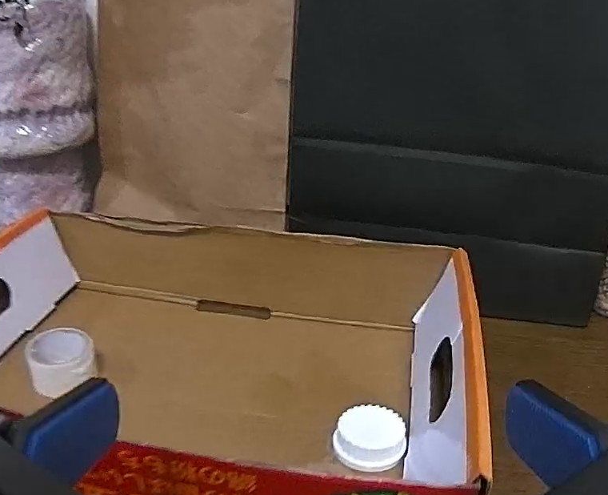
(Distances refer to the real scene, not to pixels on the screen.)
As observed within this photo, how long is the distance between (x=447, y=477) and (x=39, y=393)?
25.9 centimetres

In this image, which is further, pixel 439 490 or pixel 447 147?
pixel 447 147

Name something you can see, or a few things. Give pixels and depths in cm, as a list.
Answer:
- white ribbed cap (367, 439): 31.1 cm

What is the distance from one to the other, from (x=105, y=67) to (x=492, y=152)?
37.2 cm

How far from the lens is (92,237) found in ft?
1.509

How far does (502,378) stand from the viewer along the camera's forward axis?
38.6 cm

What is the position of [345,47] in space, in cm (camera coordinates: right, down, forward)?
(3.0, -14.7, 42.1)

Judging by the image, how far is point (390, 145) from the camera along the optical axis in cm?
44.0

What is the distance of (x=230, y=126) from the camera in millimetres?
505

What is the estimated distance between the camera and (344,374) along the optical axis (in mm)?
391

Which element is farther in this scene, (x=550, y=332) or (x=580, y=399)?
(x=550, y=332)

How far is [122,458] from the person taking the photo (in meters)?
0.229

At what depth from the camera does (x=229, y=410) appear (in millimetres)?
354

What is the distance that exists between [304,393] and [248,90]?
0.862ft

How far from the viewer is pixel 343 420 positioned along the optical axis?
322mm

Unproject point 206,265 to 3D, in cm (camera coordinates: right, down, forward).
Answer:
(-7.5, 1.4, 45.1)

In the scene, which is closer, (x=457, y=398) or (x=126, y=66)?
(x=457, y=398)

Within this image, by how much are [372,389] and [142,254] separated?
0.209 m
